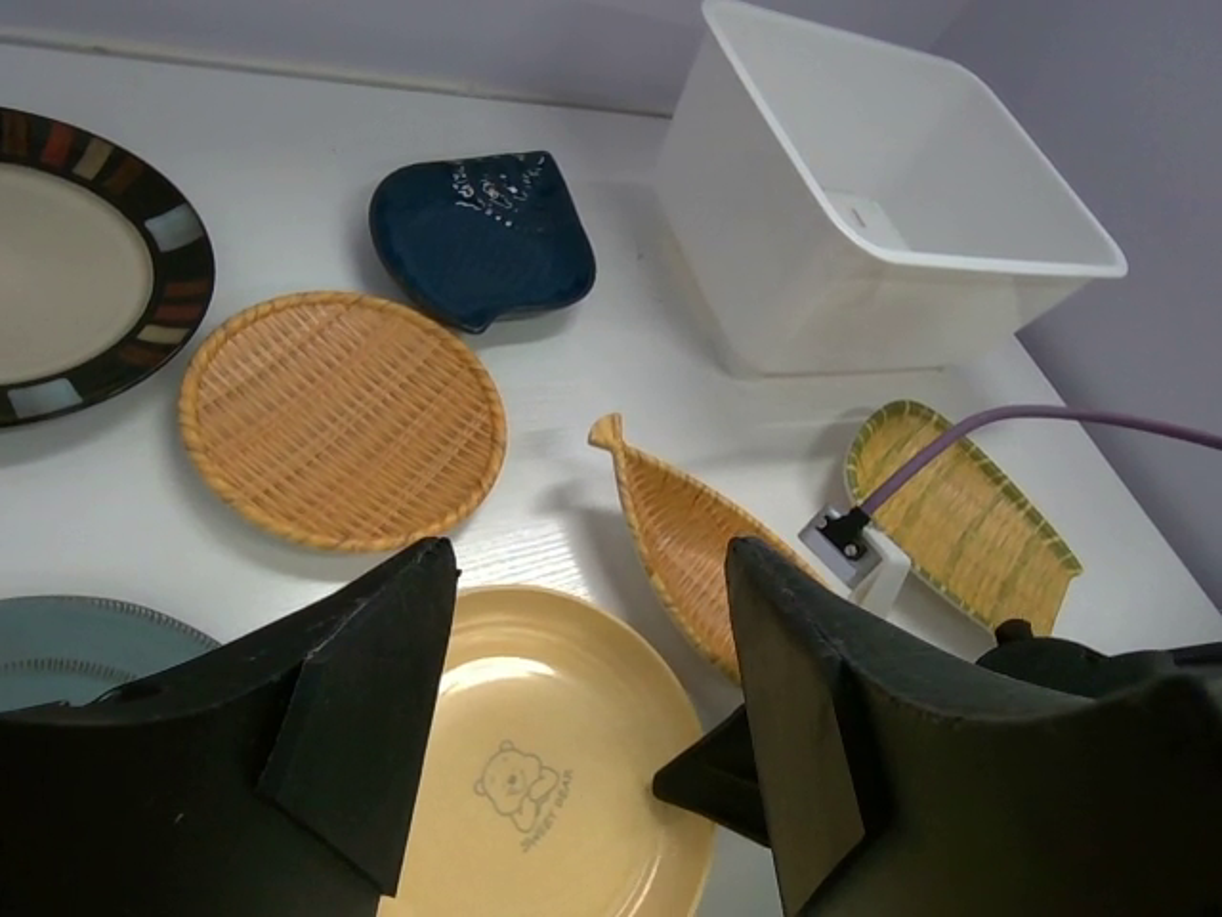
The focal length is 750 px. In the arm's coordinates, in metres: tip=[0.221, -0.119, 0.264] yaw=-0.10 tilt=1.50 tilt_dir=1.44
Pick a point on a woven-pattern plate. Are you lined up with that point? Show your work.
Woven-pattern plate: pixel (340, 419)
Spot straight below the gripper: (394, 795)
Gap right in the picture ~ -0.064 m
Gap up in the picture ~ 0.196 m
Picture right, in the arm's axes = (cos(yaw), sin(yaw)) = (cos(-0.10), sin(-0.10)) = (0.995, -0.100)
Picture up, in the arm's axes = (-sin(yaw), cos(yaw)) = (0.100, 0.995)
Move = gap right * picture right + gap up * picture up = -0.064 * (0.995, -0.100) + 0.196 * (0.100, 0.995) = (-0.044, 0.201) m
New position = tip + move = (0.221, -0.119) + (-0.044, 0.201) = (0.177, 0.082) m
Length of the move = sqrt((-0.044)**2 + 0.201**2) = 0.206 m
Lined up (within 0.02 m)? 0.206 >= 0.02, so no
